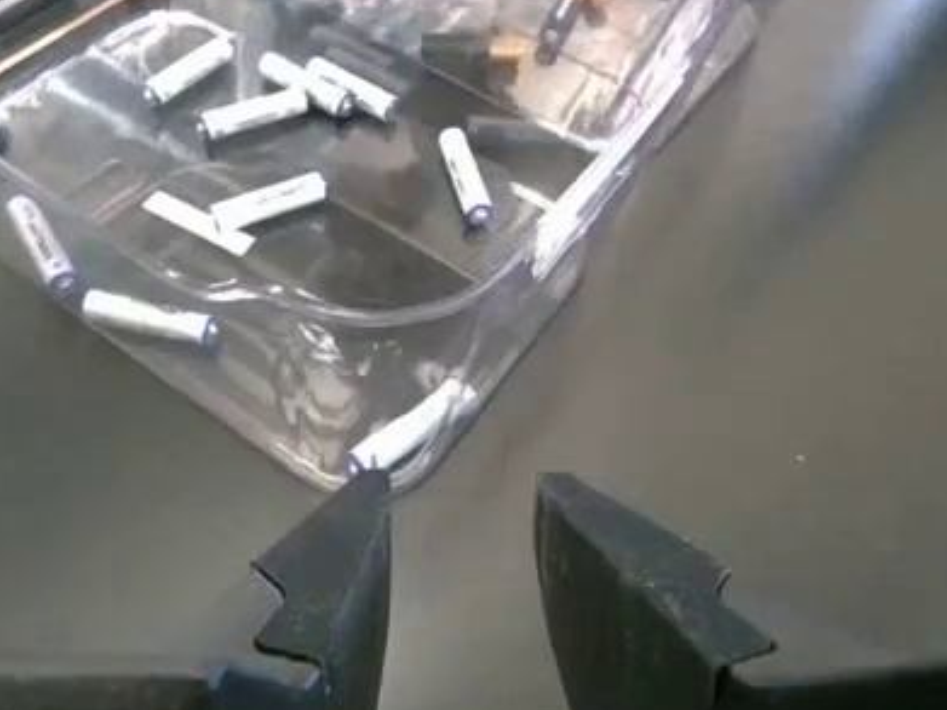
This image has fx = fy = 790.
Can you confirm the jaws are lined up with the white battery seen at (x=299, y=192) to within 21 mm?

No.

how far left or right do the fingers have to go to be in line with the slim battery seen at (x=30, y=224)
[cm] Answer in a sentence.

The side offset from the fingertips to the slim battery seen at (x=30, y=224) works out to 13.7 cm left.

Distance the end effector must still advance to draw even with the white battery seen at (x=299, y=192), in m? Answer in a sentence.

Only counting the approach direction, the white battery seen at (x=299, y=192) is forward of the fingertip plane by 0.199 m.

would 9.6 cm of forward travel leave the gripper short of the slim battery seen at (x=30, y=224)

Yes.

